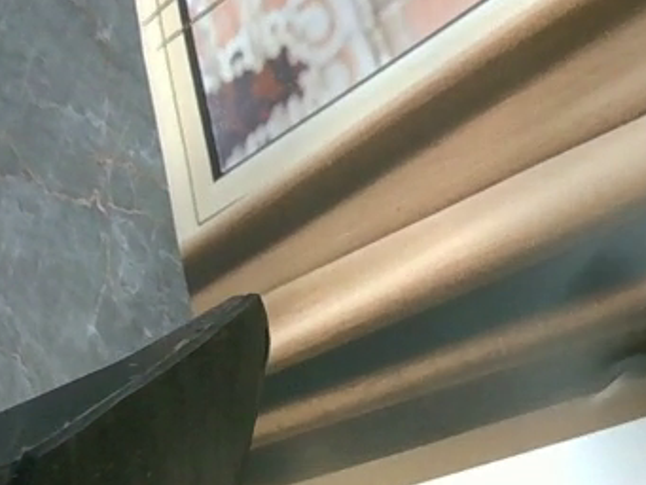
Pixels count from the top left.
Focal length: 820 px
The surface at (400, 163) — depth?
23.2 cm.
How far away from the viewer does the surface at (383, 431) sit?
23.3 cm.
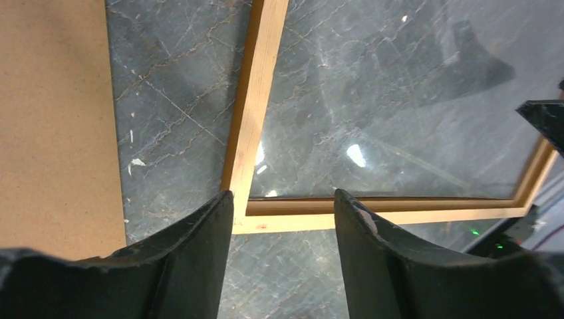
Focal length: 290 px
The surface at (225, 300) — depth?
25.2 cm.
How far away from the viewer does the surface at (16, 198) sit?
15.5 cm.
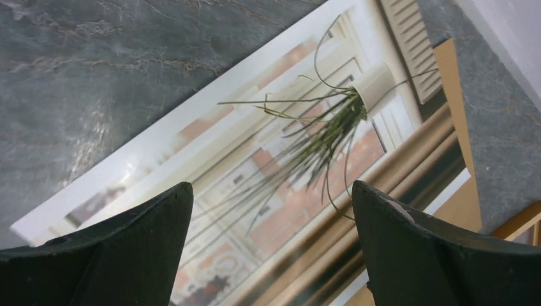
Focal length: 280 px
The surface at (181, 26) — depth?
20.3 cm.
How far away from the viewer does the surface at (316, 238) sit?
29.5 cm.
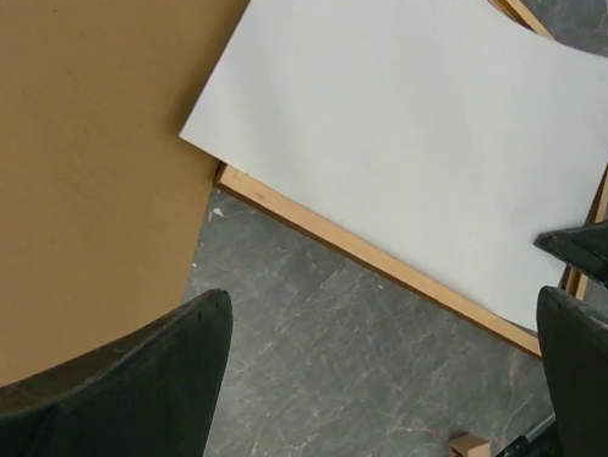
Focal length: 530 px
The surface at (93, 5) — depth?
36.9 cm.
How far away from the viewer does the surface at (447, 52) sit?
50.7 cm.
